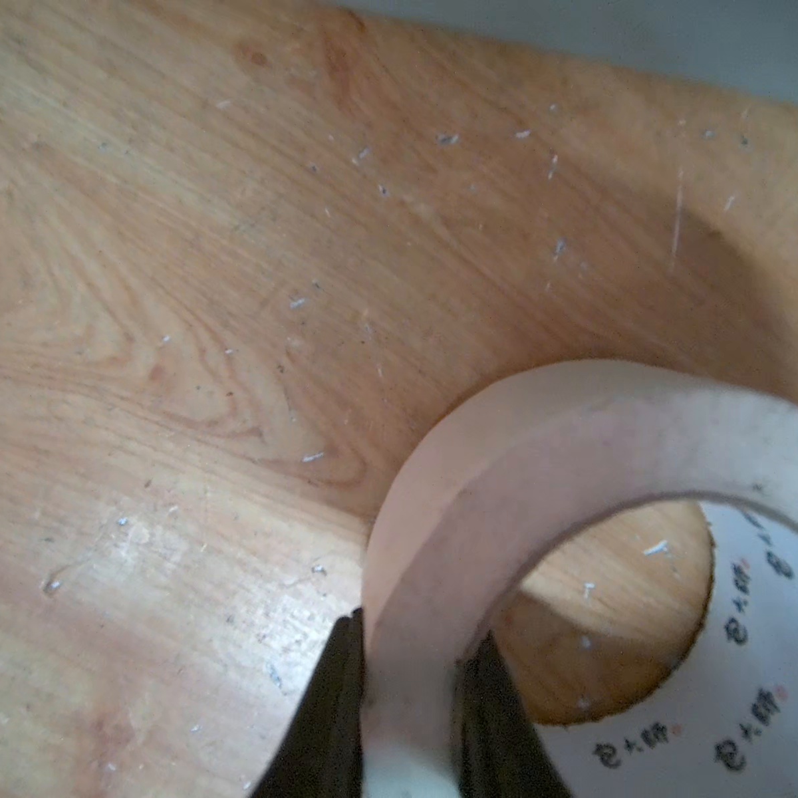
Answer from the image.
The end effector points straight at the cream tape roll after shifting 8.4 cm right and 1.3 cm down.
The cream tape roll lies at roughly 9.6 cm from the camera.
